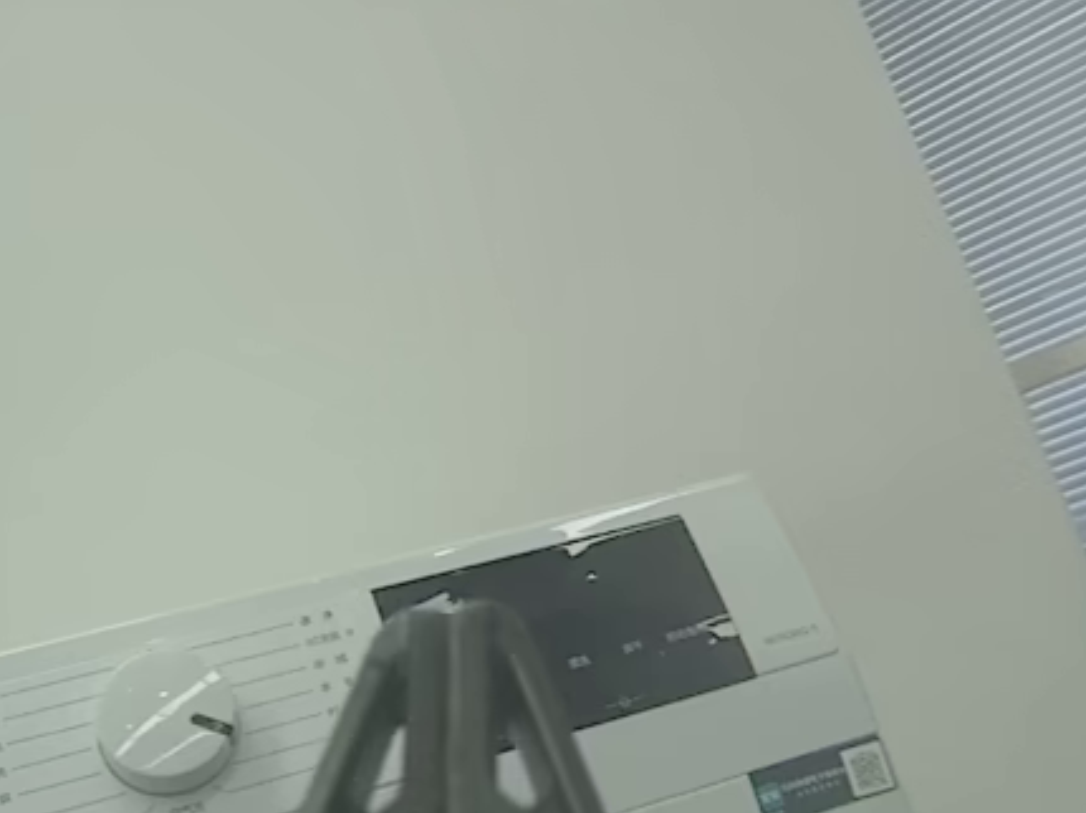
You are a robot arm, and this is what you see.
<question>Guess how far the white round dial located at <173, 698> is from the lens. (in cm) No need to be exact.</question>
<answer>About 49cm.</answer>
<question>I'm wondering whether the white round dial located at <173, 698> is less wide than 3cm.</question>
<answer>No</answer>
